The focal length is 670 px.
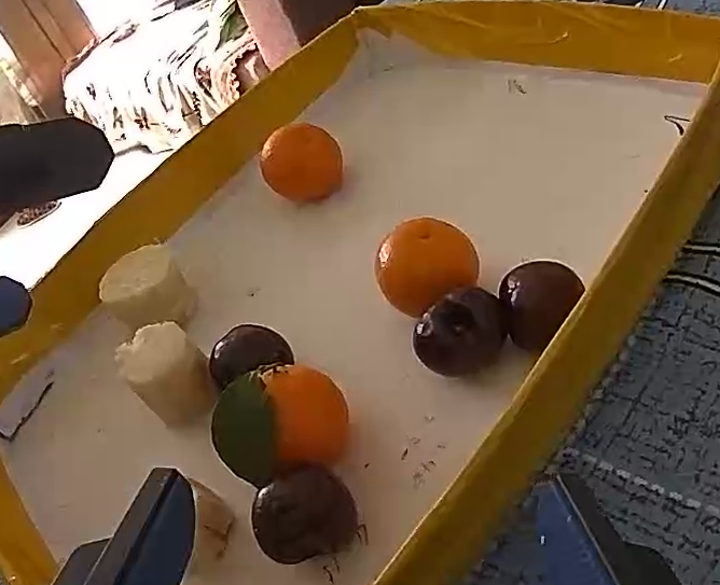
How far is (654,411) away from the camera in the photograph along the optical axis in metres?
0.177

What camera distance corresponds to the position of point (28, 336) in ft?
0.932

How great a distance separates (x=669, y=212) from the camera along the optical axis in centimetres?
18.7

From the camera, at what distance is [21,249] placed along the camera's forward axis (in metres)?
2.461

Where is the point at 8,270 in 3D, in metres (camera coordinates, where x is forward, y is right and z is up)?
(2.389, -1.406, 0.093)

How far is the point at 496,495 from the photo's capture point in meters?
0.153

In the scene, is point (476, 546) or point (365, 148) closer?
point (476, 546)

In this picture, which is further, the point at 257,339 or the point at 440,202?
the point at 440,202

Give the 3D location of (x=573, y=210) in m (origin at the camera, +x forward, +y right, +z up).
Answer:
(0.242, 0.081, 0.031)

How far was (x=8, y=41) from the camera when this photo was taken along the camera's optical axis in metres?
2.610

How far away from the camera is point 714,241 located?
0.677 feet

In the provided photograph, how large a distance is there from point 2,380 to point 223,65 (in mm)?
1521

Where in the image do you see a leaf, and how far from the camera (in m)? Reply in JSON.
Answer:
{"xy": [244, 431], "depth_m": 0.183}

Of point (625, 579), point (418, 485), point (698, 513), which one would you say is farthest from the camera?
point (418, 485)

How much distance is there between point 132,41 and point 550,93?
7.683ft

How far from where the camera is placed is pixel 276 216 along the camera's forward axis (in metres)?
0.313

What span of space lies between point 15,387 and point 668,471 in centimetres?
27.4

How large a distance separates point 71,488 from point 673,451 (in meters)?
0.220
